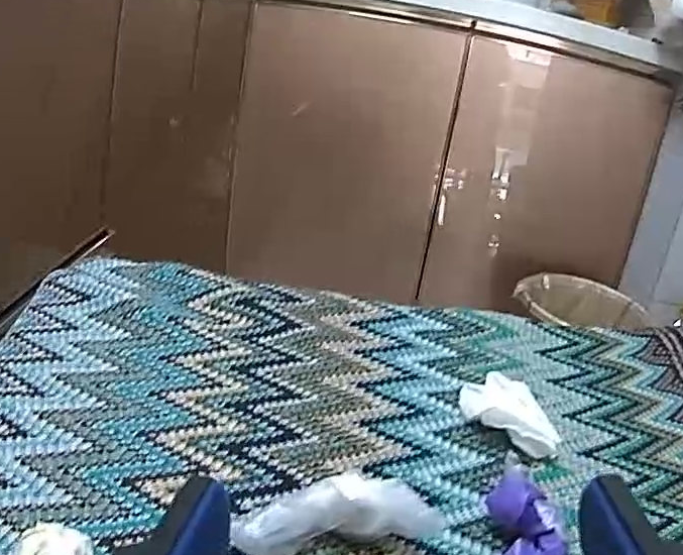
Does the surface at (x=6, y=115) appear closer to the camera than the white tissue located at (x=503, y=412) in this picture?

No.

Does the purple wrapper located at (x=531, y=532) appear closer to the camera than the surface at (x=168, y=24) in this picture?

Yes.

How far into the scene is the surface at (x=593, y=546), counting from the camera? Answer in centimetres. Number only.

10

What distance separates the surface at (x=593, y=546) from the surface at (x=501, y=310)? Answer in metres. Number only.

1.34

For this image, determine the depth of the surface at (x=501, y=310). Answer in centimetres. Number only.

139

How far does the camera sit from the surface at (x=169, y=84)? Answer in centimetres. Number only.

87

